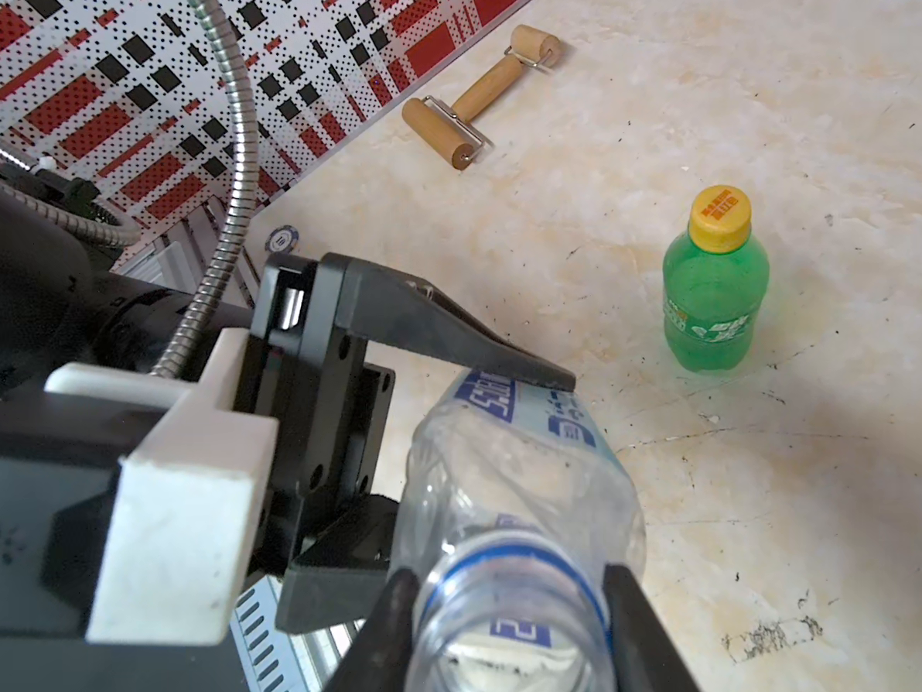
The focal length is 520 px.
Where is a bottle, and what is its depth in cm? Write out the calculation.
Pixel: (716, 267)
Edge pixels: (664, 278), (768, 276)
Size in pixels = sqrt((768 - 664)^2 + (278 - 276)^2) = 104 px
Actual size: about 5.8 cm
Depth = focal length * actual size / size in pixels = 520 * 5.8 / 104 = 29.0 cm
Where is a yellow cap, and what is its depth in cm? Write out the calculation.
Pixel: (721, 206)
Edge pixels: (690, 219), (750, 219)
Size in pixels = 750 - 690 = 60 px
Actual size: about 2.9 cm
Depth = focal length * actual size / size in pixels = 520 * 2.9 / 60 = 25.1 cm
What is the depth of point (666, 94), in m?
0.53
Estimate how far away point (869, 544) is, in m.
0.32
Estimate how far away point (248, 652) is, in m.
0.39
